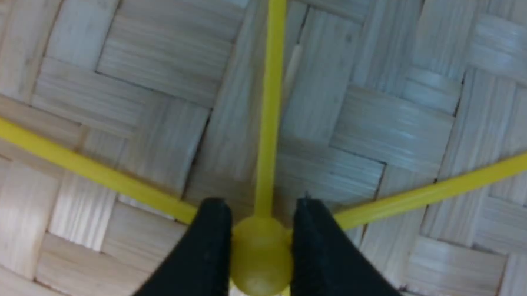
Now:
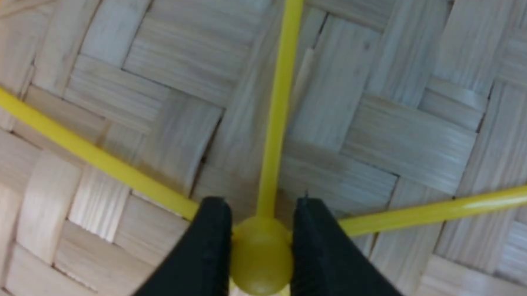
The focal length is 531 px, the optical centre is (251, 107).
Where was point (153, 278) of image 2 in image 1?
on the gripper
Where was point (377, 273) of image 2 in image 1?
on the gripper
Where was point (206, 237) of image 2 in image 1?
on the gripper
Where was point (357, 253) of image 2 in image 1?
on the gripper
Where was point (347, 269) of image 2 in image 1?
on the gripper
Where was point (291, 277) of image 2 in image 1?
on the gripper
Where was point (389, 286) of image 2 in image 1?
on the gripper
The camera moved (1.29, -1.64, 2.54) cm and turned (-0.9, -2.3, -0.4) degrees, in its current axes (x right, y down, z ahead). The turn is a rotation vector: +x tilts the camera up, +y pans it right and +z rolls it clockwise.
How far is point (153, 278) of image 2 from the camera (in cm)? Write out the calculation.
In image 1: it moves with the camera, so can't triangulate
Estimated depth ~ 8.4 cm
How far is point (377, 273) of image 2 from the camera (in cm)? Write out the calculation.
In image 1: it moves with the camera, so can't triangulate
Estimated depth ~ 8.5 cm
